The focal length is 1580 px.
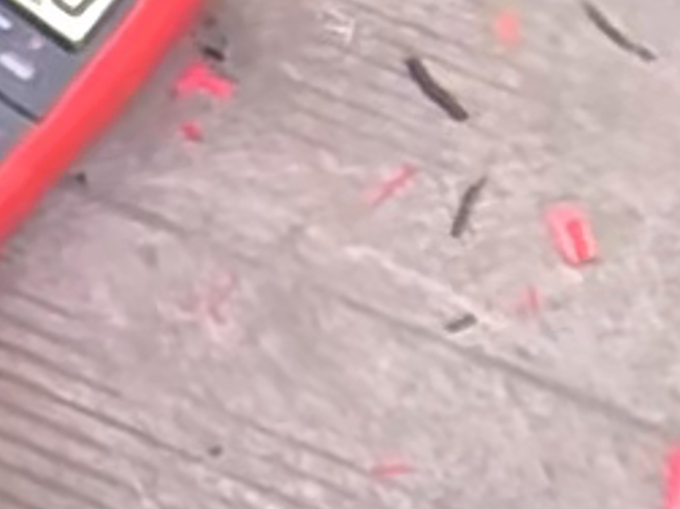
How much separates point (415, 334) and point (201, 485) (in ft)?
0.252

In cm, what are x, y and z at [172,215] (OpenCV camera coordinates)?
(-5.0, -1.2, 46.6)

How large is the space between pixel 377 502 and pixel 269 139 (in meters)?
0.113

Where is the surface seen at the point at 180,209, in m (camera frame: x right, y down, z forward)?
(-0.048, -0.013, 0.467)

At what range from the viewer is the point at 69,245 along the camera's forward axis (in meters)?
0.461

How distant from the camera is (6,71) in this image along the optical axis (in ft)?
1.385

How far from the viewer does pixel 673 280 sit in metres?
0.478

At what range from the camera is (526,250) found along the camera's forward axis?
1.559 feet

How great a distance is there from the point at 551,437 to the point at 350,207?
8.9 centimetres

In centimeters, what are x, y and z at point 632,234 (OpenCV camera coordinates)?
(8.7, -0.6, 48.0)

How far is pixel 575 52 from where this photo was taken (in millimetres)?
493

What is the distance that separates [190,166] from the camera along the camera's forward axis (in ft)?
1.544

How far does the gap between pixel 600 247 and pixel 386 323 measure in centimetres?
6.8

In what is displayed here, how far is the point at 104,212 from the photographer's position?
1.523 feet

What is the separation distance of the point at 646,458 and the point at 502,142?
0.103m

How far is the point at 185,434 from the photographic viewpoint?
1.479 ft

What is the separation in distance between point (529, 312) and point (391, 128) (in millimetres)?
69

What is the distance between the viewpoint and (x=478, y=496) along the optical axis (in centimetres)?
45.6
